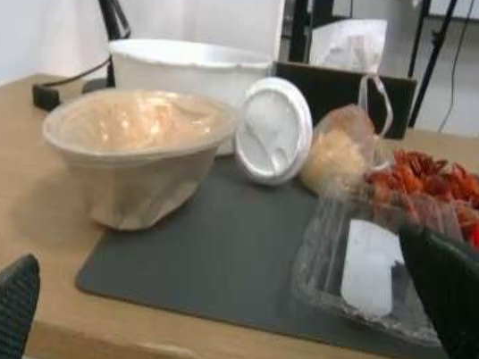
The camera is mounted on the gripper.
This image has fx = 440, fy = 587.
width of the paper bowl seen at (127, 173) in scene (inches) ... 5
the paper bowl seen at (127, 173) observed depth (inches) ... 12
